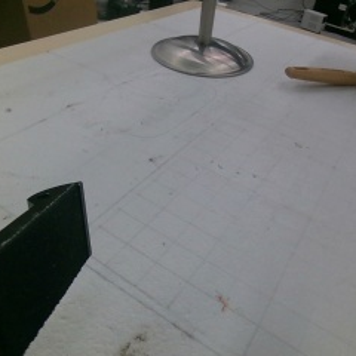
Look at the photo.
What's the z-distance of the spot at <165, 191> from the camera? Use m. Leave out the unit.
0.250

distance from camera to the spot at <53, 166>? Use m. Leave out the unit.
0.265

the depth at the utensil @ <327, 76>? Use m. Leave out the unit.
0.410

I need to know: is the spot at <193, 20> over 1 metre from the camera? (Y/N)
N.

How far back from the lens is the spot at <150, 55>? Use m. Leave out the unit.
0.460

